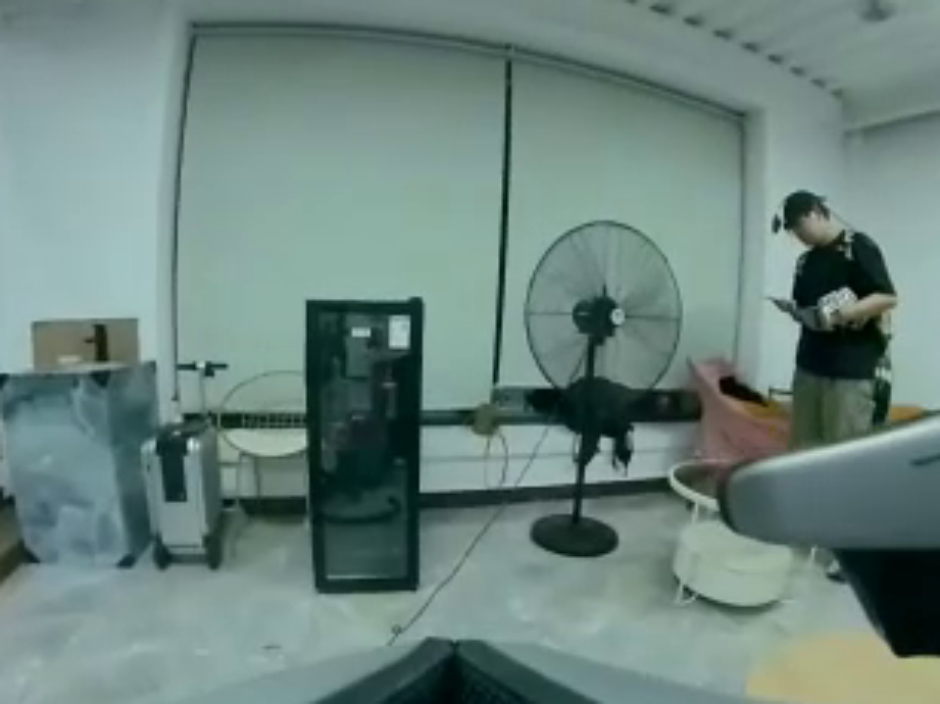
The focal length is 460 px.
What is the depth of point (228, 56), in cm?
202.5
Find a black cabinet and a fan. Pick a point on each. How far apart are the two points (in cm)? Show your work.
Black cabinet: pixel (362, 442), depth ≈ 156.3 cm
Fan: pixel (607, 304), depth ≈ 192.5 cm
Gap across the image ≈ 113.8 cm
Depth gap = 192.5 - 156.3 = 36.2 cm
Distance = √(gap across the image² + depth gap²) = √(113.8² + 36.2²) = 119.4 cm
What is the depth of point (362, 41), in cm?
214.8
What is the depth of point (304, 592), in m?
1.636
